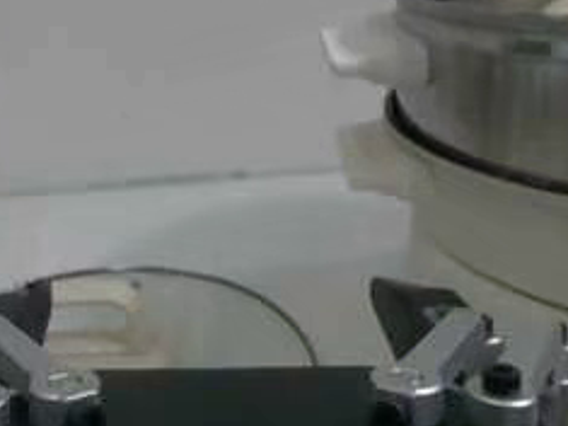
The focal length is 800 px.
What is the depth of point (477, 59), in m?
0.337
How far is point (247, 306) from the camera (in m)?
0.536
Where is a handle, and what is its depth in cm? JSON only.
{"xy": [375, 54], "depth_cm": 38.0}
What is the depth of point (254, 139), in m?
0.745
